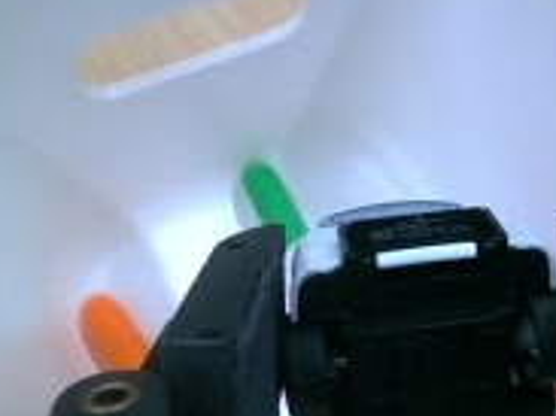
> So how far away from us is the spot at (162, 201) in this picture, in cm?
about 29.5cm
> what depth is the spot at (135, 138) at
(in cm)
about 26.3cm
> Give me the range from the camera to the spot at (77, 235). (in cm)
about 27.5cm
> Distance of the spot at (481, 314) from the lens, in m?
about 0.091m
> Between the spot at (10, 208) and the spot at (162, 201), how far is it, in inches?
about 2.9in
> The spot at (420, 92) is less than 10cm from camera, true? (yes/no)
no
